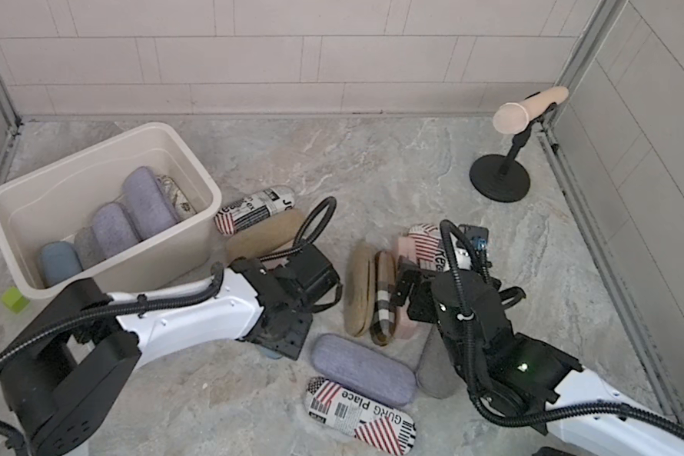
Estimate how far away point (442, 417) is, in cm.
83.4
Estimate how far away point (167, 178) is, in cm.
103.5
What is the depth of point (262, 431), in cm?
81.9
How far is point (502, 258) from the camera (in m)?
1.008
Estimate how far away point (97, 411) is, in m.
0.472
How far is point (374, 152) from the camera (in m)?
1.172
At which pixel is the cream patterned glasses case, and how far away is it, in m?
(179, 205), 0.991 m
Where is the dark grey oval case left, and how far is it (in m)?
(88, 248), 0.975 m
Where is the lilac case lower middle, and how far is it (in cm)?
(115, 232), 94.4 cm
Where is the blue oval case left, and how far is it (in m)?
(59, 258), 0.961 m
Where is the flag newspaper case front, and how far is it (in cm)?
(385, 428), 79.2 cm
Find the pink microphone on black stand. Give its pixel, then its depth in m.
(505, 179), 1.102 m
